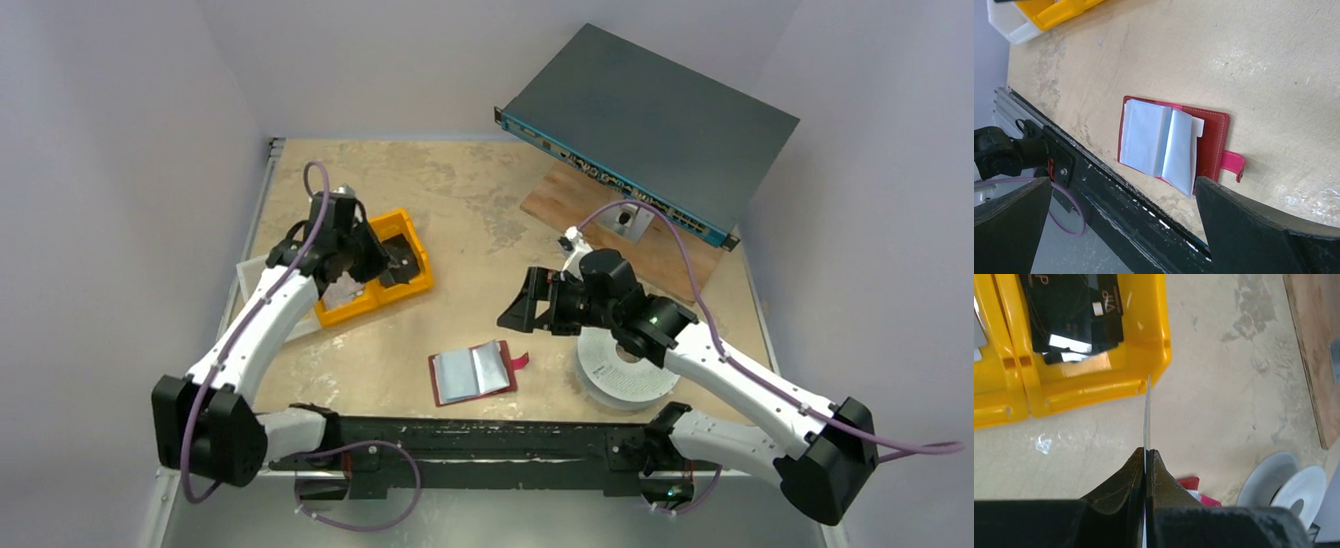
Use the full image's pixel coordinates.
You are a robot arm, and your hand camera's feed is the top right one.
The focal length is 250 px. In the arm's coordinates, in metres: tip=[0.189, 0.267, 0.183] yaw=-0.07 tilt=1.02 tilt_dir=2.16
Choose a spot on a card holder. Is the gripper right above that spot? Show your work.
Card holder: at (1212, 139)
Going straight down, the gripper lands at: (1231, 156)
Gap right in the picture ≈ -0.020 m
Gap up in the picture ≈ 0.017 m
Picture right, in the arm's axes = (cos(yaw), sin(yaw)) = (cos(-0.07), sin(-0.07)) = (0.998, -0.070)
Picture up, in the arm's axes = (-sin(yaw), cos(yaw)) = (0.070, 0.998)
Move = gap right · picture right + gap up · picture up = -0.020 · (0.998, -0.070) + 0.017 · (0.070, 0.998) = (-0.019, 0.018) m
Goal = tip + move = (0.189, 0.267) + (-0.019, 0.018) = (0.170, 0.285) m
Distance to move = √((-0.019)² + 0.018²) = 0.026 m
Lined up (within 0.02 m)? 0.026 ≥ 0.02, so no
